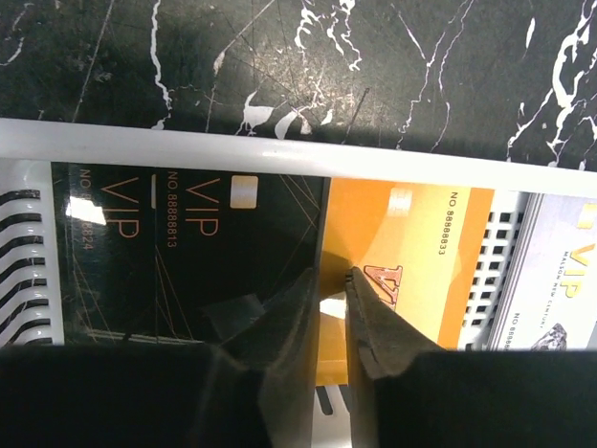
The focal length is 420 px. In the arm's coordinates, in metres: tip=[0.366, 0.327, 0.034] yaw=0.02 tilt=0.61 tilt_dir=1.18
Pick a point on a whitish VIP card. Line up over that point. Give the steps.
Whitish VIP card: pixel (554, 295)
Going straight down, the gripper lands at: (331, 275)
Offset right in the image ≈ 0.106 m
Offset up in the image ≈ -0.025 m
Image right, in the arm's axes = (cos(yaw), sin(yaw)) = (cos(0.02), sin(0.02)) = (1.000, 0.020)
Image up, in the arm's axes = (-sin(yaw), cos(yaw)) = (-0.020, 1.000)
Move = offset right × image right + offset up × image up = 0.106 × (1.000, 0.020) + (-0.025) × (-0.020, 1.000) = (0.106, -0.023) m
Goal = tip + move = (0.366, 0.327) + (0.106, -0.023) = (0.472, 0.304) m
Length of the move = √(0.106² + (-0.023)²) = 0.108 m
Lined up before the move (within 0.02 m)? 0.108 ≥ 0.02, so no
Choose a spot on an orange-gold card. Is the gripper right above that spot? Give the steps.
Orange-gold card: pixel (405, 228)
Going straight down, the gripper lands at: (331, 275)
Offset right in the image ≈ 0.026 m
Offset up in the image ≈ 0.015 m
Image right, in the arm's axes = (cos(yaw), sin(yaw)) = (cos(0.02), sin(0.02)) = (1.000, 0.020)
Image up, in the arm's axes = (-sin(yaw), cos(yaw)) = (-0.020, 1.000)
Move = offset right × image right + offset up × image up = 0.026 × (1.000, 0.020) + 0.015 × (-0.020, 1.000) = (0.026, 0.016) m
Goal = tip + move = (0.366, 0.327) + (0.026, 0.016) = (0.392, 0.343) m
Length of the move = √(0.026² + 0.016²) = 0.031 m
Lined up (within 0.02 m)? 0.031 ≥ 0.02, so no
